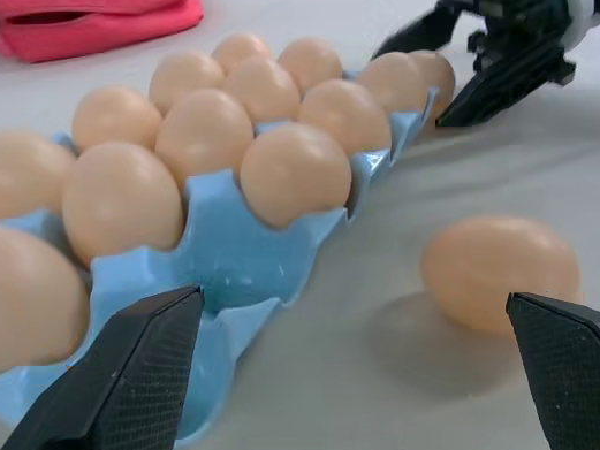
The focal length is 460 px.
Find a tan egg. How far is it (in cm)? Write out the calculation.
Pixel: (481, 259)
Edges: (436, 302), (561, 237)
Apparent size = √((561 − 436)² + (302 − 237)²) = 141 px
True size ≈ 4.5 cm
Depth = focal length × true size ÷ apparent size = 460 × 4.5 ÷ 141 = 14.7 cm
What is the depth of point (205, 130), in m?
0.184
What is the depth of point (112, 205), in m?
0.153
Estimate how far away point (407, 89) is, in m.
0.228
